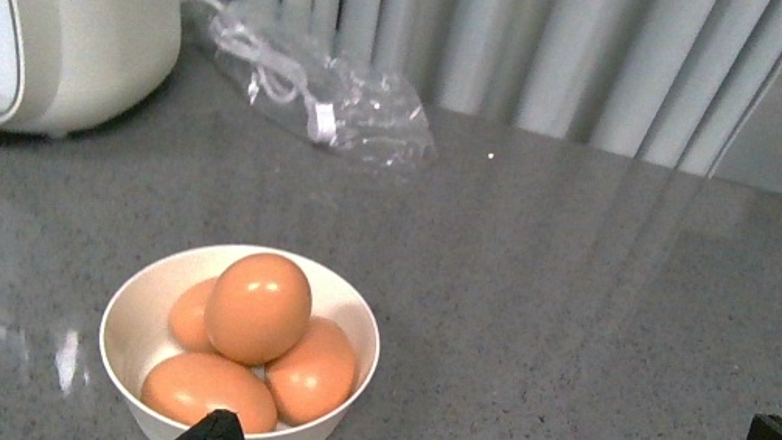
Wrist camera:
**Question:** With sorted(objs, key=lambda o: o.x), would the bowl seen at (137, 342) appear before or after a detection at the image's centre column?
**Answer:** Before.

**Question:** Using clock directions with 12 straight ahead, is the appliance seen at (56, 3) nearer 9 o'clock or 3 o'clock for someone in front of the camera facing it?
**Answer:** 3 o'clock.

